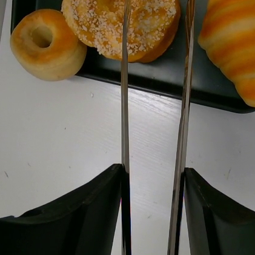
is the striped croissant near (243, 45) left of the jaws
(Y/N)
N.
Relative distance to fingertips: is the sugar-coated doughnut near (149, 20) or the black tray near (174, 81) closer?
My pick is the sugar-coated doughnut.
Moving forward 10 cm along where it's aimed, does the hand stay short of the striped croissant near (243, 45)? (Y/N)
Y.
